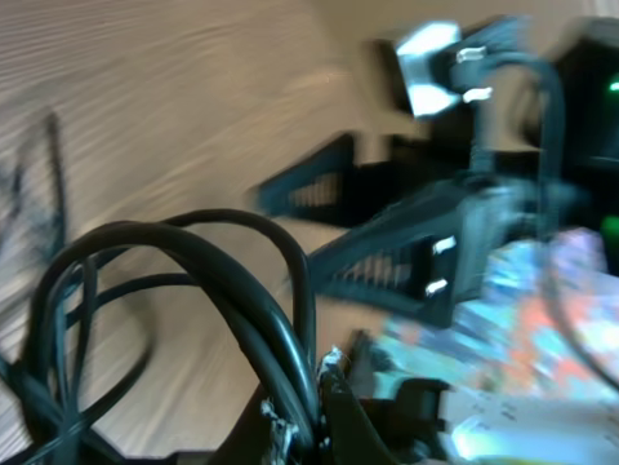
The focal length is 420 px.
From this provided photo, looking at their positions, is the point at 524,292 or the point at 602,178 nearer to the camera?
the point at 602,178

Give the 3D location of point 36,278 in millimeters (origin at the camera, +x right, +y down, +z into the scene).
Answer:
(-214, 36, 328)

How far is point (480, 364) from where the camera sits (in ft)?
3.699

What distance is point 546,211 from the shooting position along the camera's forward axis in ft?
0.763

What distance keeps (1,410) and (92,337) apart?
0.254 feet

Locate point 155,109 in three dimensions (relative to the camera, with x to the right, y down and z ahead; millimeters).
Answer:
(-168, -134, 456)

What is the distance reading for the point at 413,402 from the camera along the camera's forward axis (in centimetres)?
46.5

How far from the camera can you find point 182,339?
420 mm

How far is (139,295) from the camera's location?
39.3cm

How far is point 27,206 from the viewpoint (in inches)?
13.17

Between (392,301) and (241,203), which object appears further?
(241,203)

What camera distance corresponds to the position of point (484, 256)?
0.595ft

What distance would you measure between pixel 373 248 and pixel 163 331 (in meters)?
0.299

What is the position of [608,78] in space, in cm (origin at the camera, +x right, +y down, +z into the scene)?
(14.3, -7.4, 19.8)

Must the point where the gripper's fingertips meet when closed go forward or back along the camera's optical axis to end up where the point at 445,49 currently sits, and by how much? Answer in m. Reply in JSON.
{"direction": "forward", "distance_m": 0.093}

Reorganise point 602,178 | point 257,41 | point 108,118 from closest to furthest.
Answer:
point 602,178 → point 108,118 → point 257,41

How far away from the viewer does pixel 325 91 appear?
2.554 ft

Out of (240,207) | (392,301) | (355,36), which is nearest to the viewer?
(392,301)

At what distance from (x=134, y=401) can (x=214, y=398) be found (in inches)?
3.54

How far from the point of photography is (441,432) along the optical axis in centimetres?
42.8

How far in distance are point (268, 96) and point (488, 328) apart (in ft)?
2.732

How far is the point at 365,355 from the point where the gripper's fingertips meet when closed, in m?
0.576

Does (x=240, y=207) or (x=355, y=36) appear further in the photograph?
(x=355, y=36)

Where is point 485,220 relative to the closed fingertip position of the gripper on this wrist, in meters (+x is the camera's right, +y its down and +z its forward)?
(0.074, -0.039, 0.079)

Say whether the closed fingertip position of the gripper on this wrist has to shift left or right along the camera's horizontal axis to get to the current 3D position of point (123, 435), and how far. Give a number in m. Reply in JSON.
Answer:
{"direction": "left", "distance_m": 0.157}

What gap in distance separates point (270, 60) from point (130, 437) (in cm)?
54.3

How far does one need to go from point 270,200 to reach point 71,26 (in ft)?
1.009
